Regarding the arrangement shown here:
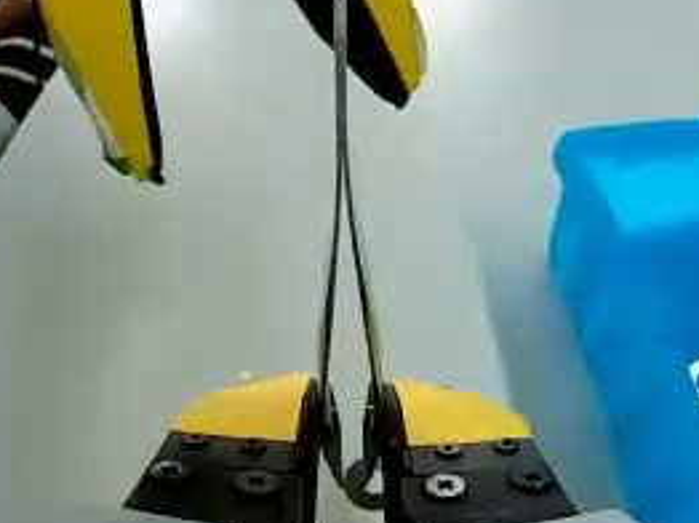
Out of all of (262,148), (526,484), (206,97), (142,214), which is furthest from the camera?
(206,97)

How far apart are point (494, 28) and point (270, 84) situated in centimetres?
15.4

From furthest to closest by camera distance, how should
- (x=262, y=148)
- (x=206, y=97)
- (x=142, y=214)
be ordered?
(x=206, y=97), (x=262, y=148), (x=142, y=214)

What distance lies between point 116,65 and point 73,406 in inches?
5.04

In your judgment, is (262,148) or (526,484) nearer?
(526,484)

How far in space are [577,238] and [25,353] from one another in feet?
0.658

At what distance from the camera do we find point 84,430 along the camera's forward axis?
169 mm

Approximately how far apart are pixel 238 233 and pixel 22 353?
0.101 m

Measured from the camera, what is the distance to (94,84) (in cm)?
9.7

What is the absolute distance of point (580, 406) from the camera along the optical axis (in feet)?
0.556

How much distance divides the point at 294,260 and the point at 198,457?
0.138m

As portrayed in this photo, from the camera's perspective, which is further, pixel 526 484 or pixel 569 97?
pixel 569 97

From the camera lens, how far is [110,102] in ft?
0.324

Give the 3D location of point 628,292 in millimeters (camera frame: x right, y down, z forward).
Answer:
(76, 12, 143)

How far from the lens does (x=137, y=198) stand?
0.241 meters

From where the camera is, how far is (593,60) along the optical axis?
30.4cm

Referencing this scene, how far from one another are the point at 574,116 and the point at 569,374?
5.96 inches

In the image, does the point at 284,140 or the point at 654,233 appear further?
the point at 284,140

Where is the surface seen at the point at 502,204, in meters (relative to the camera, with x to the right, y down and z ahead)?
(0.065, -0.023, 0.231)

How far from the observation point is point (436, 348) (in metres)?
0.189

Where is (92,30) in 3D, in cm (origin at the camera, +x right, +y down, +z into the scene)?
(-5.2, -4.3, 9.6)

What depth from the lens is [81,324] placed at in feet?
0.647

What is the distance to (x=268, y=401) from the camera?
0.103 meters
